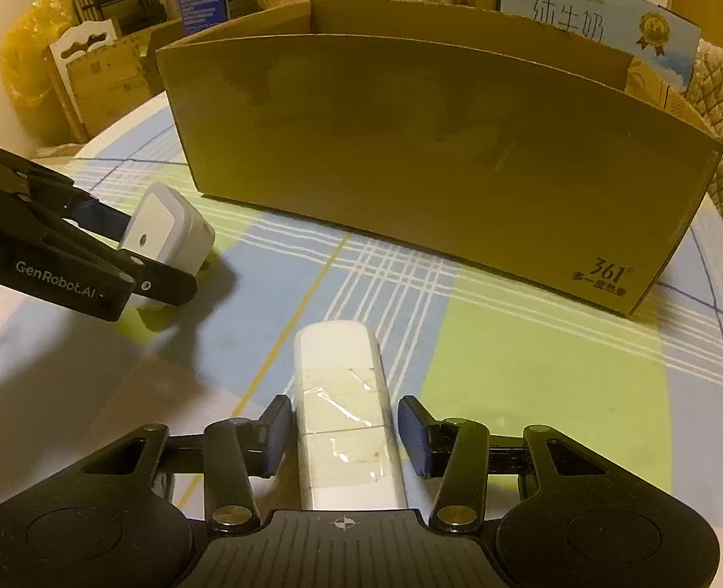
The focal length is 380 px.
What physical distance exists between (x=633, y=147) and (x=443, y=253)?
0.439 ft

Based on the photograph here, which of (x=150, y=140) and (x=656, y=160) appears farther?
(x=150, y=140)

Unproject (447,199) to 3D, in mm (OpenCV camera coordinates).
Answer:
(47, -51, 201)

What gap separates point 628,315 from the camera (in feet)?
0.649

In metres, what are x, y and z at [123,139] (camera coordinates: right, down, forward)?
(-0.294, -0.198, 0.386)

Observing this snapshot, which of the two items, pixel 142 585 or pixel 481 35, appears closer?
pixel 142 585

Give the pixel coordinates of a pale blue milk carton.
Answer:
(596, 15)

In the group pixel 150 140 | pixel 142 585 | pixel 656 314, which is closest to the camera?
pixel 142 585

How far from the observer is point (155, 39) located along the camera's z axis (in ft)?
2.696

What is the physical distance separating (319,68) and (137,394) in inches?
7.49

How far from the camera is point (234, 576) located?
0.133 ft

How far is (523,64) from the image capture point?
0.130 m

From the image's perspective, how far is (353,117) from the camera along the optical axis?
0.605ft

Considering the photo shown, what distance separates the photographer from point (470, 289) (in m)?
0.217

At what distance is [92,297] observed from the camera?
11.4cm

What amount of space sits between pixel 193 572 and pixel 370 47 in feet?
0.628

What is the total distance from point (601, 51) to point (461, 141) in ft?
0.757

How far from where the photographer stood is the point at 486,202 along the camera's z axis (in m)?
0.191
